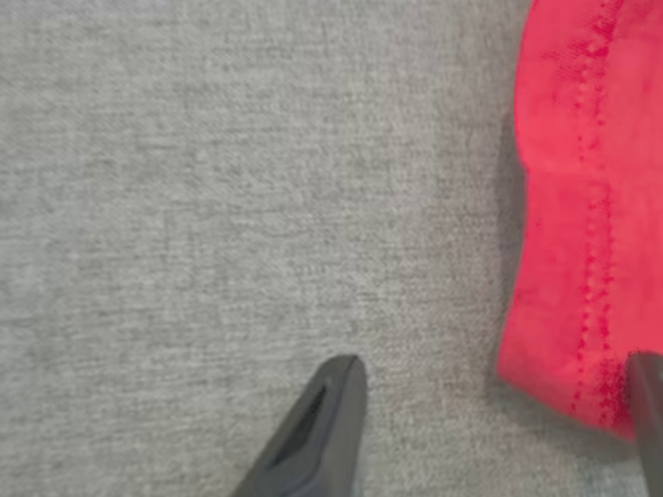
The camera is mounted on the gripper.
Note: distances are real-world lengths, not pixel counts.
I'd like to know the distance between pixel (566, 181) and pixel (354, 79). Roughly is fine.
~5 centimetres.
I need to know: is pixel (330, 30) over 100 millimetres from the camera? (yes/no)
Yes.
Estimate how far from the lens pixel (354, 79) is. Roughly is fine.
~14 centimetres.
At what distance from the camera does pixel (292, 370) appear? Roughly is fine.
~12 centimetres.
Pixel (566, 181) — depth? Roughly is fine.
~11 centimetres.
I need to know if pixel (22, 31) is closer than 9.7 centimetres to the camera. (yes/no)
No.
